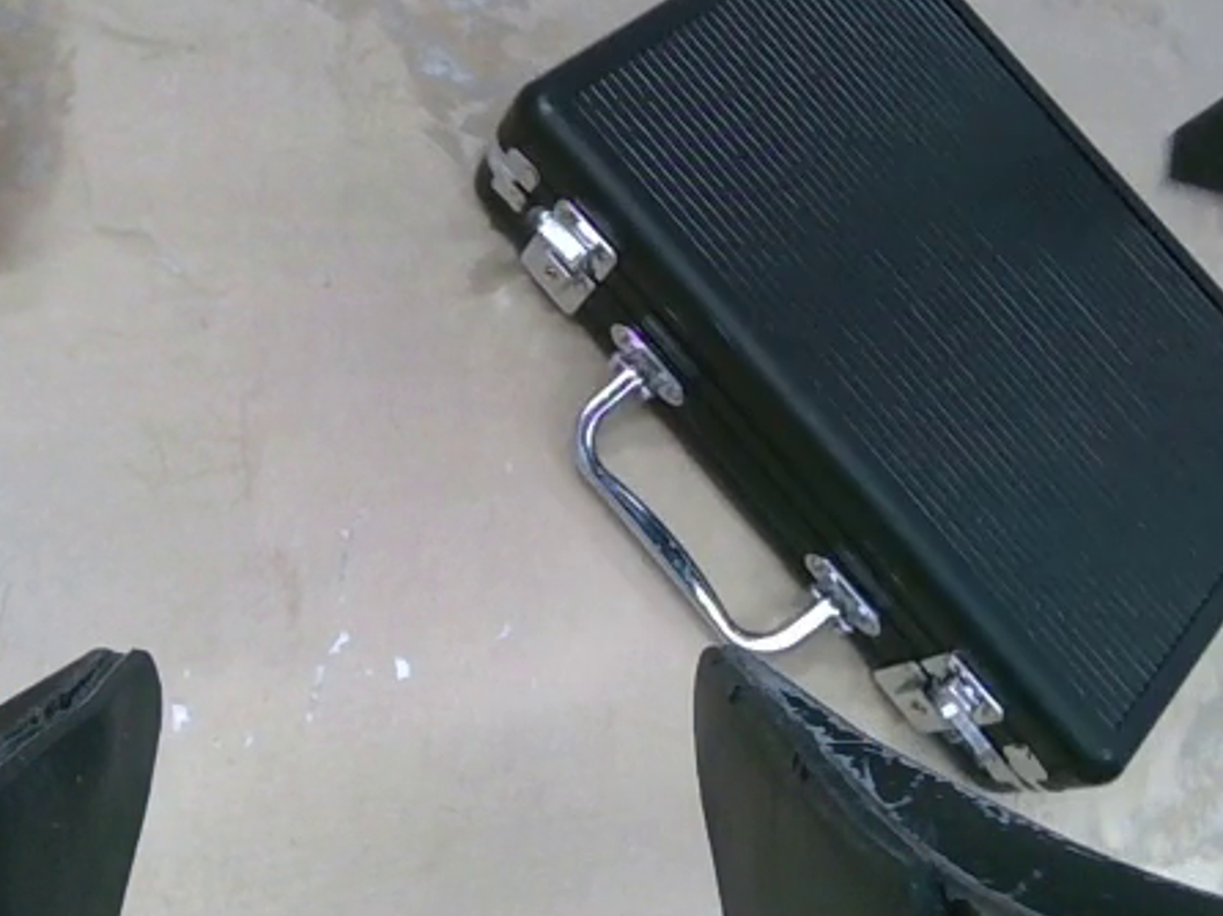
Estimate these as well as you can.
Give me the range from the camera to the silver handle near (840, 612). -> Roughly 40.8 centimeters.
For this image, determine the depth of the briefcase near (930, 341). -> Roughly 40.7 centimeters.
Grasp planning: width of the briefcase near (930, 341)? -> Roughly 29.2 centimeters.
